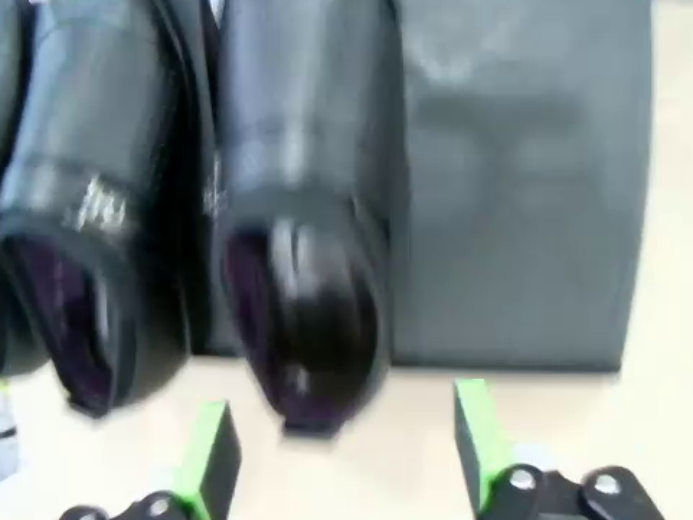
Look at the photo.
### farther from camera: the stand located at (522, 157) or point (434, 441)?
point (434, 441)

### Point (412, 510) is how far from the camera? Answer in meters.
approximately 0.371 m

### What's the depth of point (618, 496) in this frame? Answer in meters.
approximately 0.083 m

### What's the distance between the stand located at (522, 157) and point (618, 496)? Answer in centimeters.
approximately 18.9 cm

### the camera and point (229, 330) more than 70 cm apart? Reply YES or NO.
NO

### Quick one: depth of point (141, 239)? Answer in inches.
approximately 9.4 in

